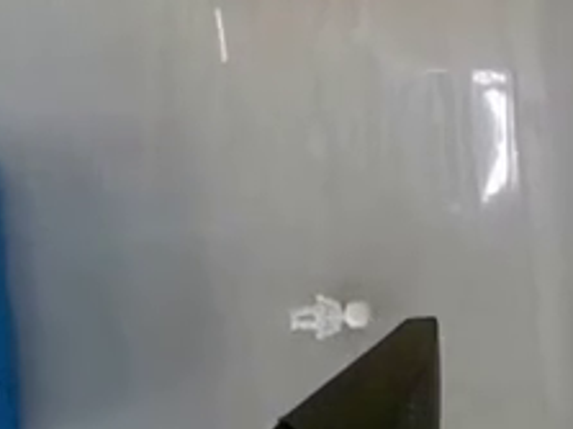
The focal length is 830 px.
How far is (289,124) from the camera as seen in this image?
0.379 meters

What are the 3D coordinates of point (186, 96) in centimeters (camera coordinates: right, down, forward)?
(-4.2, -5.2, 38.4)

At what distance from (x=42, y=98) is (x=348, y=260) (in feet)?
0.488

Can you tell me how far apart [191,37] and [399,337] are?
304 mm

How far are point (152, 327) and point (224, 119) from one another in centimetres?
9.6

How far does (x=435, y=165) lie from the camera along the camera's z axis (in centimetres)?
37.2

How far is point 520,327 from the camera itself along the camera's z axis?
36.7 cm

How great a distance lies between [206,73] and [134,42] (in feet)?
0.110

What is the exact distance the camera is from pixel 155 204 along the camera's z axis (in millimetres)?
384

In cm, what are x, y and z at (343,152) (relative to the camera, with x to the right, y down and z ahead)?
(2.6, -2.7, 37.6)

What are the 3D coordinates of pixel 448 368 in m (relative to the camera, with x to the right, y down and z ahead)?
(0.073, 0.070, 0.370)

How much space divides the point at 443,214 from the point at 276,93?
0.092 metres

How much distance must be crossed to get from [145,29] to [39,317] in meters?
0.132

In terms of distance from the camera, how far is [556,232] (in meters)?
0.366

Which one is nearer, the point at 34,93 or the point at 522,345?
the point at 522,345

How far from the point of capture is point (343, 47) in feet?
1.235

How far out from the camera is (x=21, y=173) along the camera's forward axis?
1.281 feet

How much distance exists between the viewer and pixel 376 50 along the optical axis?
0.375 m

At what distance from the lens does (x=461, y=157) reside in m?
0.371
